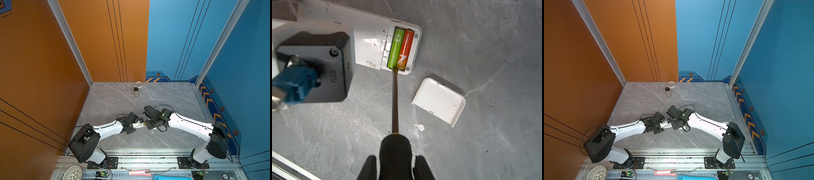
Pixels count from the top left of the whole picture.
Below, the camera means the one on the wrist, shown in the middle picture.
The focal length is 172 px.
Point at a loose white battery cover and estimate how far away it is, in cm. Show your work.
Location: (439, 100)
Edge pixels: (418, 89), (460, 113)
Apparent size = sqrt((460 - 418)^2 + (113 - 89)^2) = 48 px
Physical size: about 5.9 cm
Distance = focal length * physical size / apparent size = 172 * 5.9 / 48 = 21.1 cm
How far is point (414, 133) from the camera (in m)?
0.214
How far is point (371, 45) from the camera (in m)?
0.195
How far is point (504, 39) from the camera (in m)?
0.201
